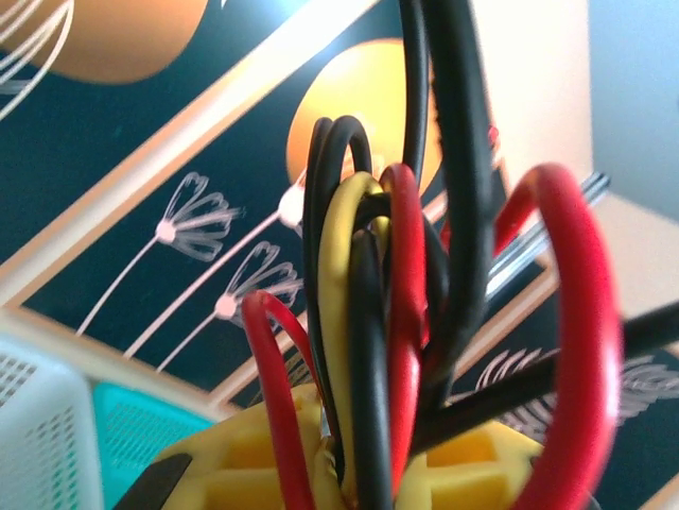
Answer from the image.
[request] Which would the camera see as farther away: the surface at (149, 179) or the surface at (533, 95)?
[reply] the surface at (533, 95)
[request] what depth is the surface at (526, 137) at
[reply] ~27.4 in
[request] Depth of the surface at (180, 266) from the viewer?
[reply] ~20.4 in
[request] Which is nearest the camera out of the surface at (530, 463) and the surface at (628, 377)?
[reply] the surface at (530, 463)
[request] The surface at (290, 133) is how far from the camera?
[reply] ~19.5 in
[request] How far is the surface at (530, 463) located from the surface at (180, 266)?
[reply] ~20.0 in
